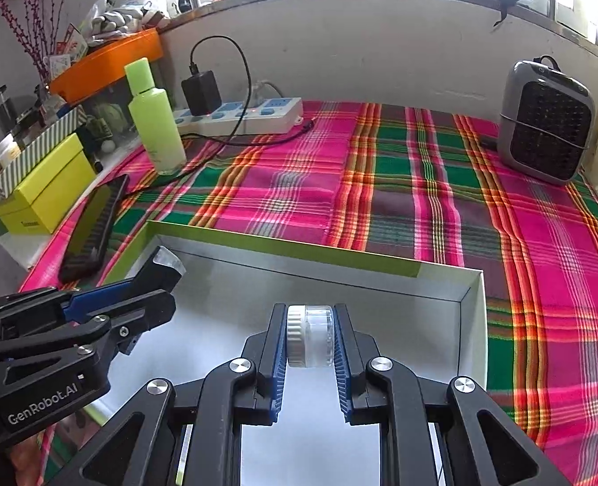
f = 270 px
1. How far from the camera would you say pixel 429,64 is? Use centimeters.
I'd estimate 35.8 cm.
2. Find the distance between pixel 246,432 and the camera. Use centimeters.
It's about 12.2 cm away.
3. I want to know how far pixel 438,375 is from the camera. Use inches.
It's about 4.9 in away.
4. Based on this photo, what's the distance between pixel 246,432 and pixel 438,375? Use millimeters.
Around 111 mm.
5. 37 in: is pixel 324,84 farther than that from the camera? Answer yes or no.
no
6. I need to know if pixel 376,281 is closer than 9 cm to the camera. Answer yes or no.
no
